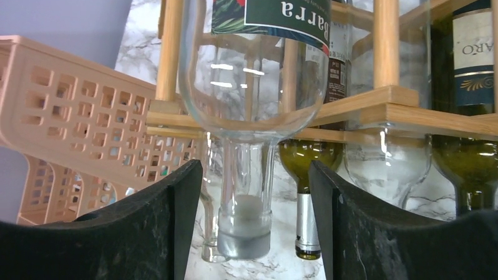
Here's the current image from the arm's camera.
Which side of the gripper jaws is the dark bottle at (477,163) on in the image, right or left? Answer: right
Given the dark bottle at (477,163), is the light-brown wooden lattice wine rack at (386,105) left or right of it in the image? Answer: left
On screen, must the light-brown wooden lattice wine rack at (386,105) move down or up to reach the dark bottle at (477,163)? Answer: down
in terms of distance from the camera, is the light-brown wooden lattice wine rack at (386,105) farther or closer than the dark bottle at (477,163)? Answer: closer
